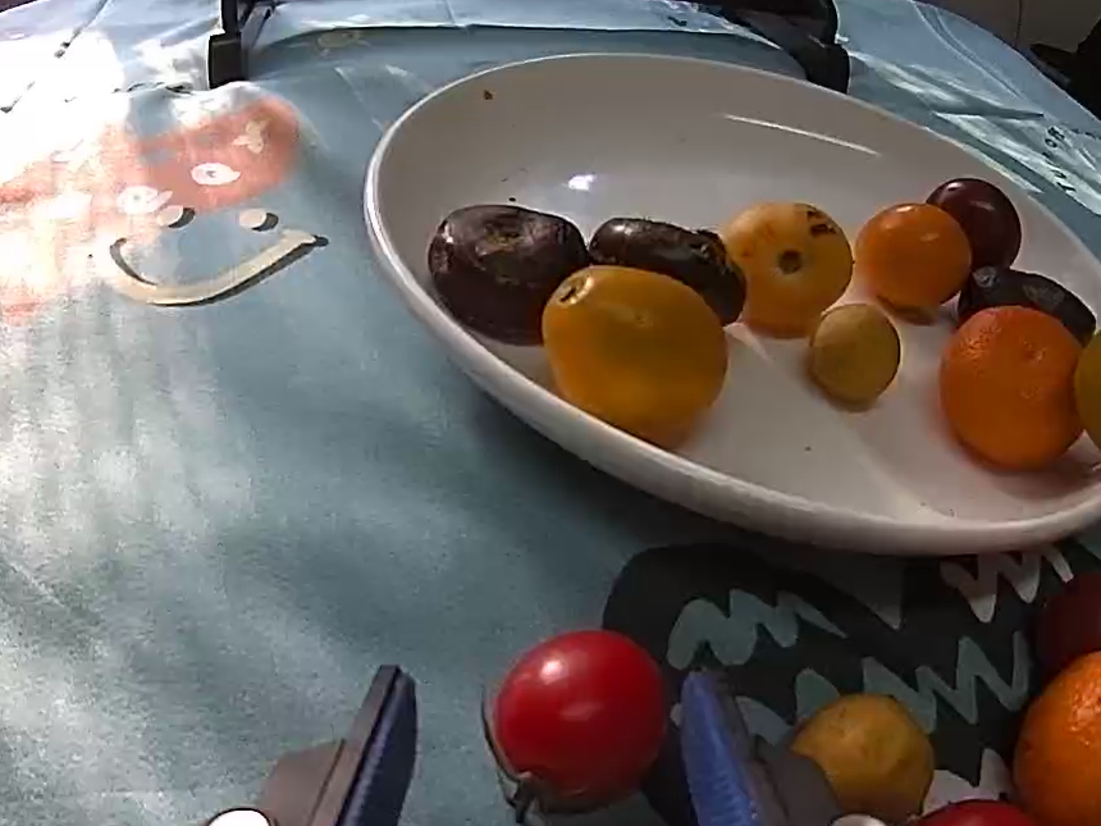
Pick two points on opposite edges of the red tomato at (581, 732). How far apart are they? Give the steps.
Physical span ≈ 3.0 cm
Edge pixels: (565, 634), (594, 805)
Apparent span = sqrt((594 - 565)^2 + (805 - 634)^2) = 173 px
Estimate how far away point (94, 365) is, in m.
0.190
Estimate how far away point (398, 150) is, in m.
0.220
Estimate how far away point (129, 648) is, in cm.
14.1
